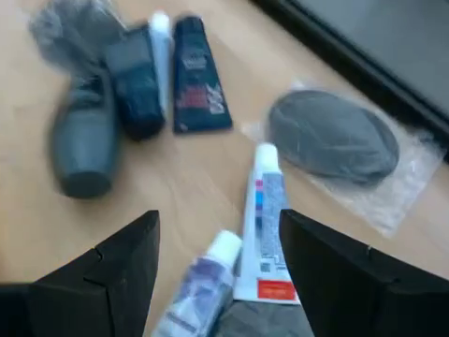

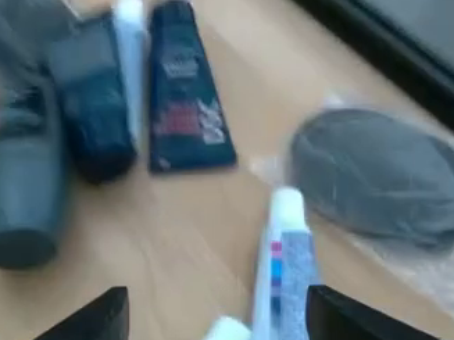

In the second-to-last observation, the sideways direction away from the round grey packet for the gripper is left.
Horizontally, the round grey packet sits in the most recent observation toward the right.
